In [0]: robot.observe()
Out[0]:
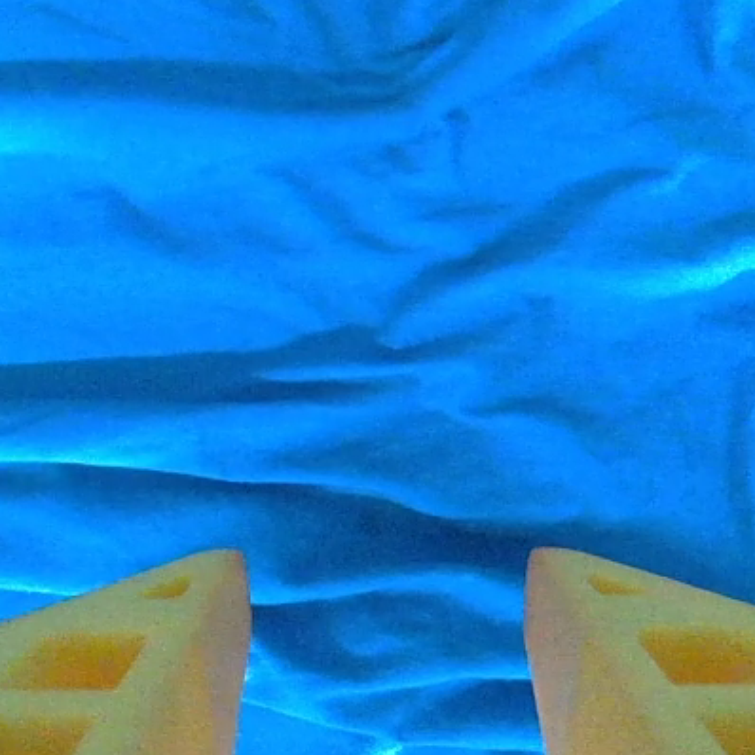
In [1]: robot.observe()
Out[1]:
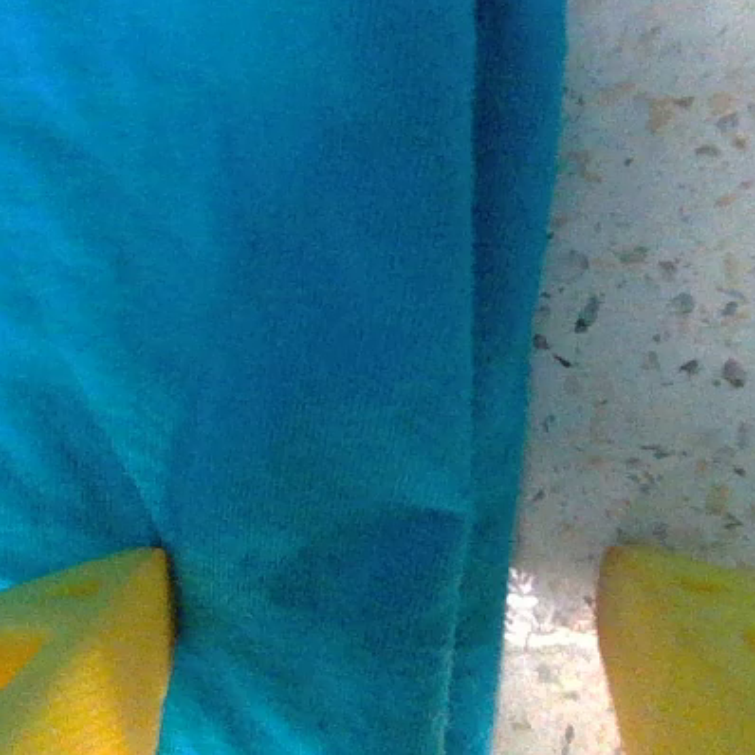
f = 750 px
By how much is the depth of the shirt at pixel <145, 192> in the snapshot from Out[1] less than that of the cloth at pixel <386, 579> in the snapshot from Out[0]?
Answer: 116 mm
